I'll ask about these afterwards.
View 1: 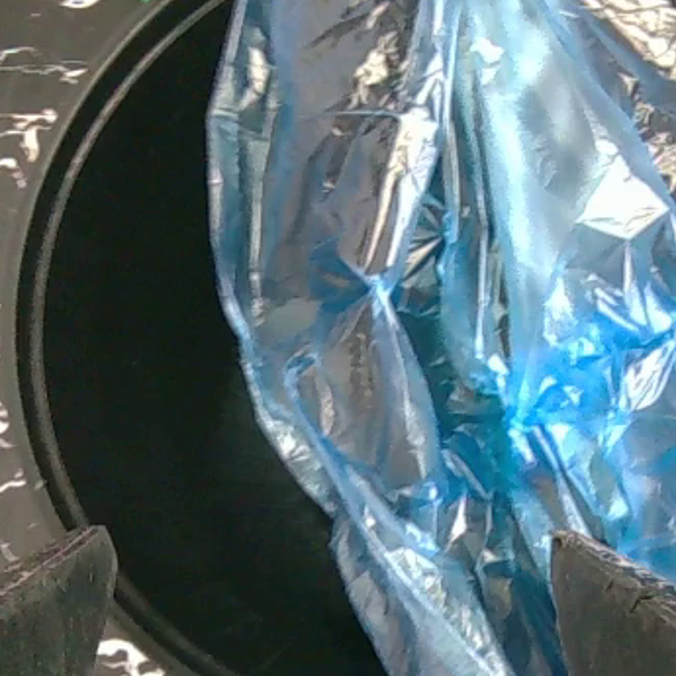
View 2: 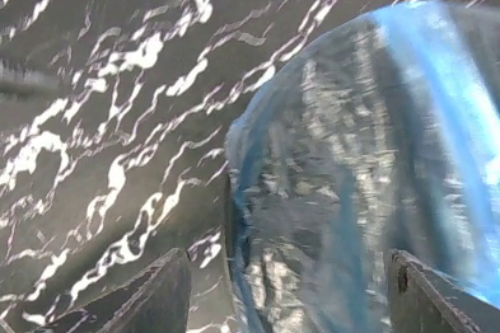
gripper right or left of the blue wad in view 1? Left.
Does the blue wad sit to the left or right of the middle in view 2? Right.
